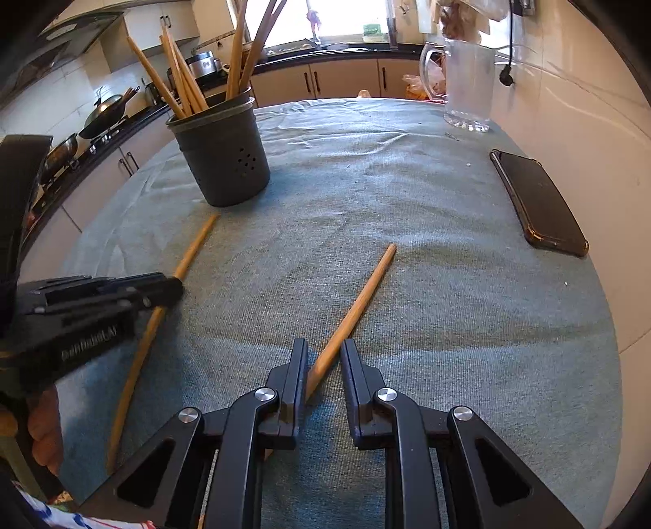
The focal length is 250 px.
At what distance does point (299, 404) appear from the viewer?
0.075 m

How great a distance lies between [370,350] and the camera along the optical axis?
12.5 centimetres

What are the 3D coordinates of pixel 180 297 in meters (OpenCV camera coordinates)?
(-0.103, 0.012, 0.163)

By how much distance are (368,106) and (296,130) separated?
0.158 metres

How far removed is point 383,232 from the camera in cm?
17.3

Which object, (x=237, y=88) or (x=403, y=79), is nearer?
(x=237, y=88)

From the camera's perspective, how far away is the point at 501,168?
19.9 cm

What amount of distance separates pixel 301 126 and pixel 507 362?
38.0cm

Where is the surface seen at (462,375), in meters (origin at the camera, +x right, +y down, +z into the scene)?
(0.073, 0.049, 0.107)

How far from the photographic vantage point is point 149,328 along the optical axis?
0.483ft

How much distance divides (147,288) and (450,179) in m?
0.266

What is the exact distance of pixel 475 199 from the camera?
0.184 m

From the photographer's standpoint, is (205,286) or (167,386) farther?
(205,286)

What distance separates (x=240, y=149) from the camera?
0.606 feet

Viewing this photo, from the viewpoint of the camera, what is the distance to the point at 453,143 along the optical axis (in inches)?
9.82

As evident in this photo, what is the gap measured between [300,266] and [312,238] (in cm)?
2.6

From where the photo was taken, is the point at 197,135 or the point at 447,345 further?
the point at 197,135

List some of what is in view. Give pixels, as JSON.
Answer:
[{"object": "dark phone", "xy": [537, 200]}, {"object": "clear glass pitcher", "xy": [468, 90]}, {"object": "wok", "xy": [104, 114]}]
